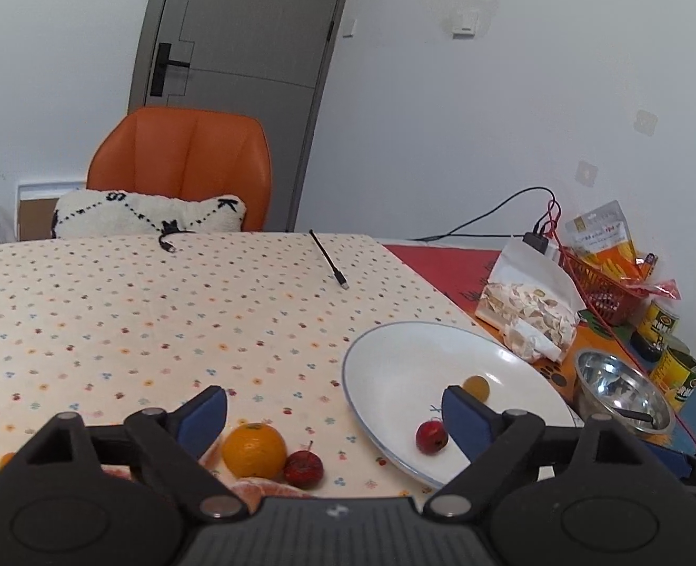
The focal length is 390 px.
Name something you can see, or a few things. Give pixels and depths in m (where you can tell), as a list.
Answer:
- steel bowl (623, 391): 0.370 m
- small red fruit (430, 436): 0.265 m
- small yellow-brown fruit (477, 388)
- white plate (392, 363): 0.343 m
- orange chair (182, 167): 0.914 m

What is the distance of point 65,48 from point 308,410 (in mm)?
1703

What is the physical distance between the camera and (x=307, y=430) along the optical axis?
0.27 m

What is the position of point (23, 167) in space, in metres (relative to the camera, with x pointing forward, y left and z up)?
(1.174, 1.359, 0.507)

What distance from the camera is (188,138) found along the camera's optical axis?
2.959 feet

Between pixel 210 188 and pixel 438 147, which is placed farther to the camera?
pixel 438 147

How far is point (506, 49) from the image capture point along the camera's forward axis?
0.92 metres

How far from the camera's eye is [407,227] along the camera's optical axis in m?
1.33

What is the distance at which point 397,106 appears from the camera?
4.354ft

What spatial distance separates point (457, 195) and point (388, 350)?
90.7 cm

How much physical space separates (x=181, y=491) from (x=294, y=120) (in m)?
1.91

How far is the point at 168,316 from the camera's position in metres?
0.35

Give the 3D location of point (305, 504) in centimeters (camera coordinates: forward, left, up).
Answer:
(5.9, 0.7, -3.8)

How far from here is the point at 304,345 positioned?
1.212 ft

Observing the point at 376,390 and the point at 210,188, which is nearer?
the point at 376,390

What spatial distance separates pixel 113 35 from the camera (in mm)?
1144

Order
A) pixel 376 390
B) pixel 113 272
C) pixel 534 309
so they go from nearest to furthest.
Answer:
pixel 376 390 < pixel 113 272 < pixel 534 309

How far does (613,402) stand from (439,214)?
0.91m
